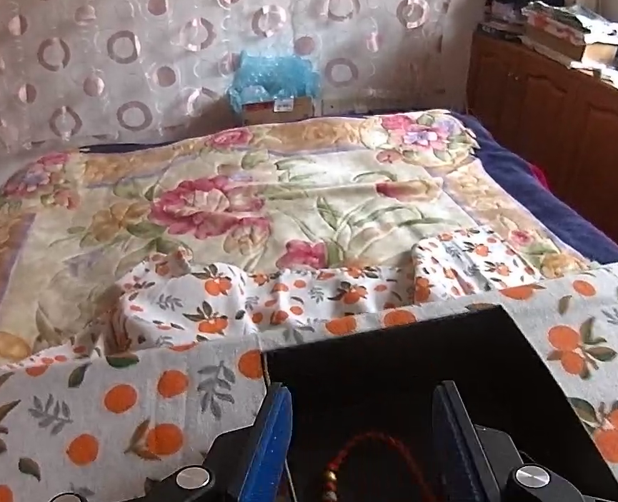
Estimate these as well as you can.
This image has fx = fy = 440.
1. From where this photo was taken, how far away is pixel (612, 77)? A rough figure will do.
123 cm.
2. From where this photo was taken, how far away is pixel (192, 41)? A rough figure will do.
168 cm.
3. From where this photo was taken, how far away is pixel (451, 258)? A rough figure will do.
77 cm.
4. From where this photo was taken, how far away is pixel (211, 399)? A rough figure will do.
24 cm.
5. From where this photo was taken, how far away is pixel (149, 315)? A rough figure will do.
58 cm.
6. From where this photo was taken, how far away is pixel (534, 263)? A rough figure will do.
77 cm.
